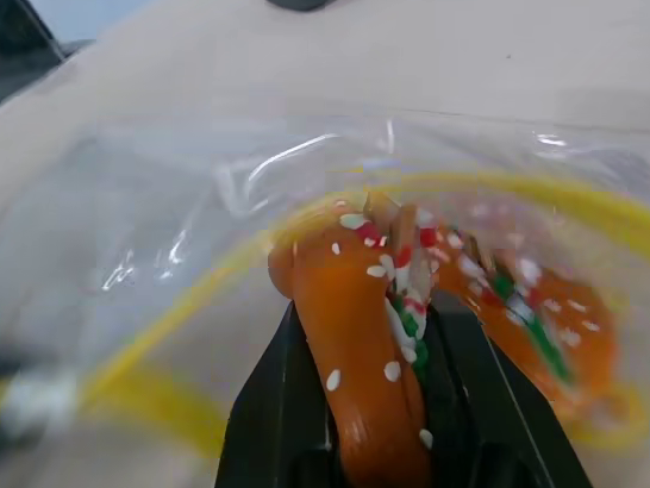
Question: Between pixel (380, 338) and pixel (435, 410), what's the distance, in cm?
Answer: It's about 1.2 centimeters.

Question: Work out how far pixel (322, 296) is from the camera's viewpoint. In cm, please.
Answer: Roughly 6.9 centimeters from the viewpoint.

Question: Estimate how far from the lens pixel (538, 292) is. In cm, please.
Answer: It's 11.7 centimeters away.

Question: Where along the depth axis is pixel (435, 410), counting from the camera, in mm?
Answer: Around 62 millimeters.

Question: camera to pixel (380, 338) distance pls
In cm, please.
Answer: It's 6.5 centimeters away.

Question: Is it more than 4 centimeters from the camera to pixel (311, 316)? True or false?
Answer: true

